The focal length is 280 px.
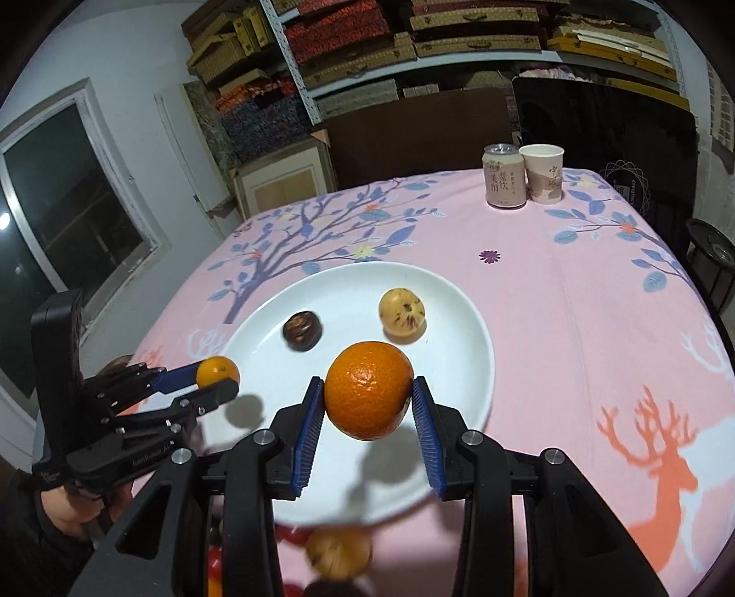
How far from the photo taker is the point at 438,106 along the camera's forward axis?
0.931 meters

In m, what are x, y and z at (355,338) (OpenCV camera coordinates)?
(-0.014, 0.024, 0.274)

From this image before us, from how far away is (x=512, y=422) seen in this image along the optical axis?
177 millimetres

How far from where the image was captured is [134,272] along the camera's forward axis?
1020mm

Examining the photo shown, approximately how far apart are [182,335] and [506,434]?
0.456m

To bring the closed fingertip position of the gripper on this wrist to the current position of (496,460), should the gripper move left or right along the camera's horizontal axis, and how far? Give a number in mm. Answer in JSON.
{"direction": "right", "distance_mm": 33}

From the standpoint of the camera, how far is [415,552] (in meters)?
0.133

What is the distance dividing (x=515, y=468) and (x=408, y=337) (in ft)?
0.621

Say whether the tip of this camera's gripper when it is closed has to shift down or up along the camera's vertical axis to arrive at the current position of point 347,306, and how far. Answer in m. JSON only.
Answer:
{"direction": "up", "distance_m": 0.044}

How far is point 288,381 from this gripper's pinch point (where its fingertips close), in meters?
0.155

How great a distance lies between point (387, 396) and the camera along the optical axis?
10.8 cm

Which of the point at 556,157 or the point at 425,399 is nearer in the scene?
the point at 425,399

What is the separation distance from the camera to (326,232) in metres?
0.480

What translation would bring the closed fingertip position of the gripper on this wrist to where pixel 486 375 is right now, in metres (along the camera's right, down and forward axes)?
(0.078, 0.006, 0.047)

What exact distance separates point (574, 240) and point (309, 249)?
39.4 cm

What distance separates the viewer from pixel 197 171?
1.227 m

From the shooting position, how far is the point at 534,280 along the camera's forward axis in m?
0.262

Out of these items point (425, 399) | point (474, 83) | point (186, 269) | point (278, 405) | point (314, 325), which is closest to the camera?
point (425, 399)

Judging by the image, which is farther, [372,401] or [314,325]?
[314,325]

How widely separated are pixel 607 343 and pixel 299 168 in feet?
4.661

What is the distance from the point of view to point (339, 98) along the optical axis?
1048 mm

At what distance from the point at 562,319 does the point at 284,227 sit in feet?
1.720

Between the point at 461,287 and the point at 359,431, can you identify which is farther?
the point at 461,287

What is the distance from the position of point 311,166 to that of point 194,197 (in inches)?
27.11

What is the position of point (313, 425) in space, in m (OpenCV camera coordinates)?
(-0.020, 0.039, 0.092)

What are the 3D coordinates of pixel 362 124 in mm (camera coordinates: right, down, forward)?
(-32, -857, 1078)

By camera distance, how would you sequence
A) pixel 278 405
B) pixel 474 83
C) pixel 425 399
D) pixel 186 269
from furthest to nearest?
pixel 186 269 > pixel 474 83 > pixel 278 405 > pixel 425 399
